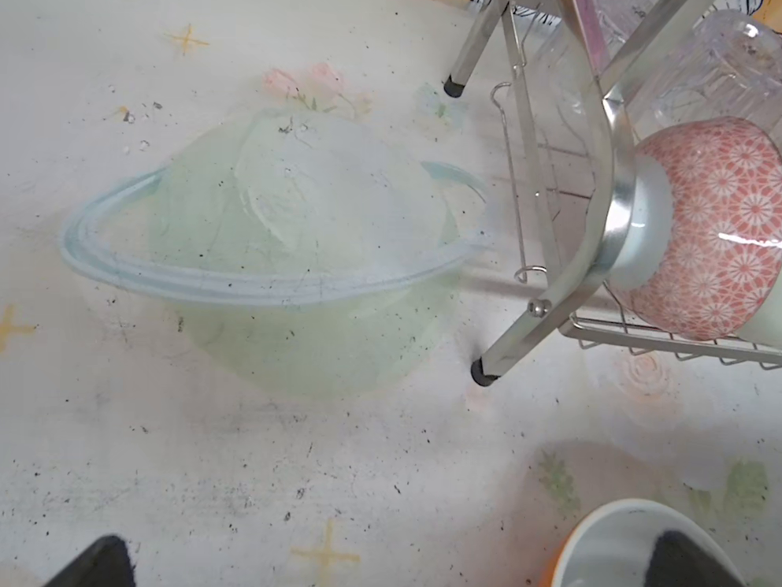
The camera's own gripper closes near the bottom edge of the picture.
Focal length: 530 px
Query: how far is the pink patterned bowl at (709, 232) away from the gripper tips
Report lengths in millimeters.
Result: 225 mm, roughly.
